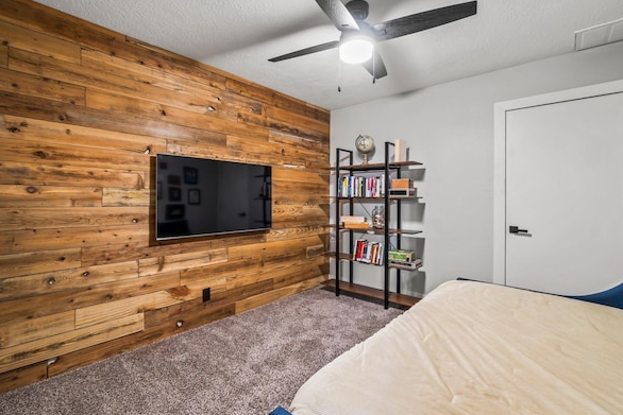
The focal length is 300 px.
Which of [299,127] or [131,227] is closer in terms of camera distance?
[131,227]

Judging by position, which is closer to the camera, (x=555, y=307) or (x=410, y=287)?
(x=555, y=307)

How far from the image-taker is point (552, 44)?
2.47 meters

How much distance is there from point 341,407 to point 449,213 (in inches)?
111

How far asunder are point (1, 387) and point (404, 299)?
132 inches

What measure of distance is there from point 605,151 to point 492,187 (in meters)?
0.86

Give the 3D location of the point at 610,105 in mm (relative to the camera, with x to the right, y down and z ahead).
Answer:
(2496, -853, 2489)

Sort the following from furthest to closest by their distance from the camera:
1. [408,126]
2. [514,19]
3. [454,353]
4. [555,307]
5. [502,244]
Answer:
[408,126], [502,244], [514,19], [555,307], [454,353]

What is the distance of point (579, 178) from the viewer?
8.58 feet

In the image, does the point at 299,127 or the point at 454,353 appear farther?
the point at 299,127

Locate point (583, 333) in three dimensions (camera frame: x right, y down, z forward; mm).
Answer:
(1290, 600, 1433)

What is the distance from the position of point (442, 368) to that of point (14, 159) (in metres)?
2.66

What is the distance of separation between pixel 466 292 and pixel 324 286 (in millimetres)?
2322

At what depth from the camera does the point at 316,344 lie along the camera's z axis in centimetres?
249

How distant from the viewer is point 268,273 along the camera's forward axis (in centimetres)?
350

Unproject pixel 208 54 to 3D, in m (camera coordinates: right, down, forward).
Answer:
(-0.92, -1.37, 2.65)

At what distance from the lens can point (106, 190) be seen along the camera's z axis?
2.25 m

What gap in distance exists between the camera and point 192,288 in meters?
2.78

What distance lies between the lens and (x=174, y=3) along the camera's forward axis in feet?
6.46

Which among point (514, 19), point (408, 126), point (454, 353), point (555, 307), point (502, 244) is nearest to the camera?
point (454, 353)

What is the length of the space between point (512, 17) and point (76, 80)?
10.3ft

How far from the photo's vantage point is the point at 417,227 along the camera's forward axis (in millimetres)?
3555

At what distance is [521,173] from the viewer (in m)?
2.88
